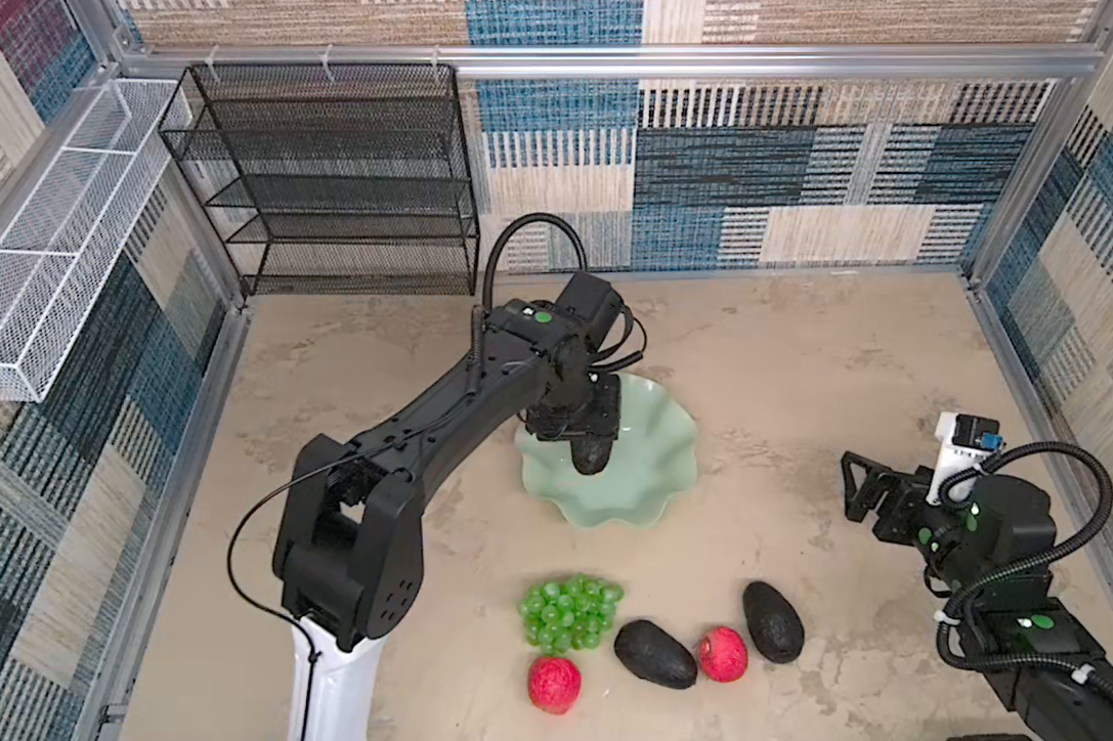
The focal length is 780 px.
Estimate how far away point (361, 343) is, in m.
1.164
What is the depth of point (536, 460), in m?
0.959
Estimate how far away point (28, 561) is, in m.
0.803
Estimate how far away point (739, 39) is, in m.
0.973
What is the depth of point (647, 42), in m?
0.972
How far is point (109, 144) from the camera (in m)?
0.911
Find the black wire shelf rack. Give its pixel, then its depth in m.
(353, 177), 1.123 m
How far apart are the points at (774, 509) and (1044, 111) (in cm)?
65.6
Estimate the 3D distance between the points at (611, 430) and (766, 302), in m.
0.491
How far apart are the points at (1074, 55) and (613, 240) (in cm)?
64.7
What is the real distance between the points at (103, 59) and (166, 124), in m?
0.149
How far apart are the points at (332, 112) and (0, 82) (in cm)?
36.7
